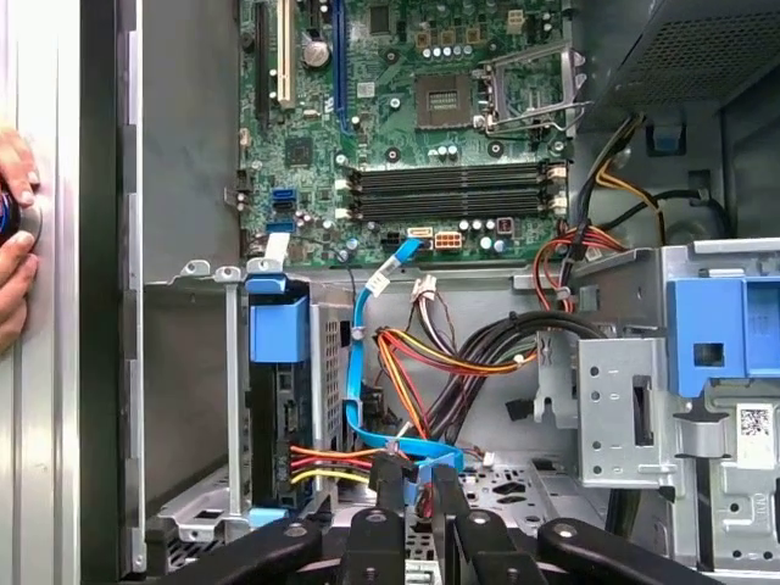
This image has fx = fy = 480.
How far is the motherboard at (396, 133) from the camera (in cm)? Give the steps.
Real size ≈ 24.4 cm
Opposite edges: (239, 133), (569, 133)
Size in the image = 569 − 239 = 330 px
Depth = focal length × real size ÷ size in the image = 480 × 24.4 ÷ 330 = 35.5 cm
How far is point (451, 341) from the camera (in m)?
0.358
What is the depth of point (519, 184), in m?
0.339
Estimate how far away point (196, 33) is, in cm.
32.0
